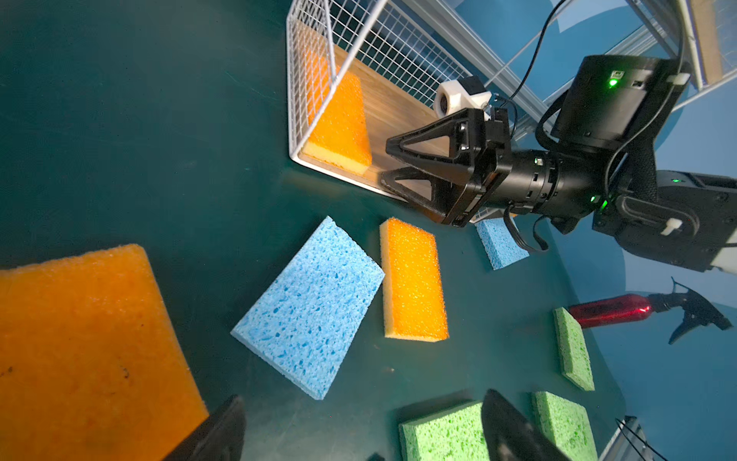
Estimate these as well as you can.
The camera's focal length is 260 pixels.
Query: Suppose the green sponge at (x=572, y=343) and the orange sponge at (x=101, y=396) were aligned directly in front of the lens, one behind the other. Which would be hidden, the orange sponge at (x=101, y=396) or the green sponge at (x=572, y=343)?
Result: the green sponge
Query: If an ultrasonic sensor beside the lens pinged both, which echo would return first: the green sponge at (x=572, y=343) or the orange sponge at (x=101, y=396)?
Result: the orange sponge
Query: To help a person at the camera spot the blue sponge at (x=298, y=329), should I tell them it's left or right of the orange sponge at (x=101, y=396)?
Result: right
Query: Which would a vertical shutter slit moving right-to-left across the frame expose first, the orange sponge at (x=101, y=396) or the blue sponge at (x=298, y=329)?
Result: the blue sponge
